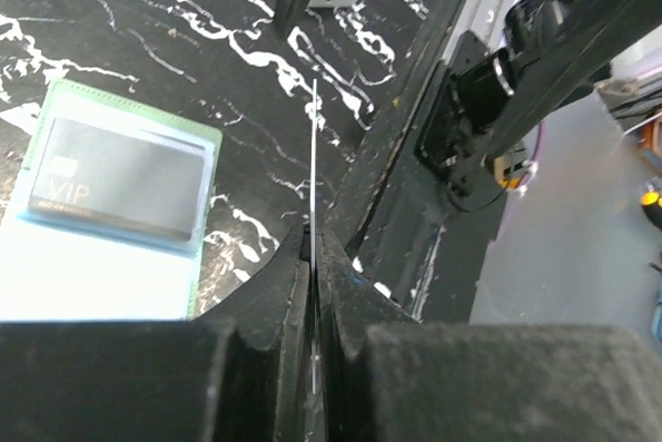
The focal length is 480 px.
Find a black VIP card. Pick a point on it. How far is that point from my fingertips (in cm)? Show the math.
Where the fingertips would meet: at (312, 236), depth ≈ 14.9 cm
Black VIP card: at (118, 183), depth ≈ 26.5 cm
Ahead = object depth - fingertip depth = 26.5 - 14.9 = 11.6 cm
Right of the fingertips ≈ -10.9 cm
Down from the fingertips ≈ -1.6 cm
Straight-line distance = √(ahead² + right² + down²) = √(11.6² + (-10.9)² + (-1.6)²) = 16.0 cm
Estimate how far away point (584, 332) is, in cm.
3.3
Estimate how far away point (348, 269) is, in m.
0.103
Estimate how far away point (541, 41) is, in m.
0.389
